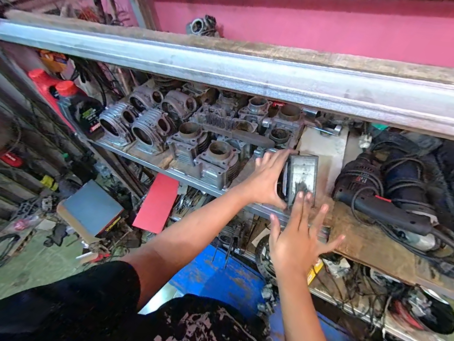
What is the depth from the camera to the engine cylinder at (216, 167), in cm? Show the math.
Edges: (227, 142), (206, 182)
Actual size parallel to the image plane: about 13.9 cm
Apparent size = sqrt((227 - 206)^2 + (182 - 142)^2) = 45 px
Focal length: about 190 px
Distance from the camera = focal length * actual size / apparent size = 190 * 13.9 / 45 = 58.7 cm
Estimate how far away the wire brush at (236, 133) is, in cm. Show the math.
Edges: (199, 118), (274, 143)
Actual size parallel to the image plane: about 25.0 cm
Apparent size = sqrt((274 - 199)^2 + (143 - 118)^2) = 79 px
Distance from the camera = focal length * actual size / apparent size = 190 * 25.0 / 79 = 60.1 cm
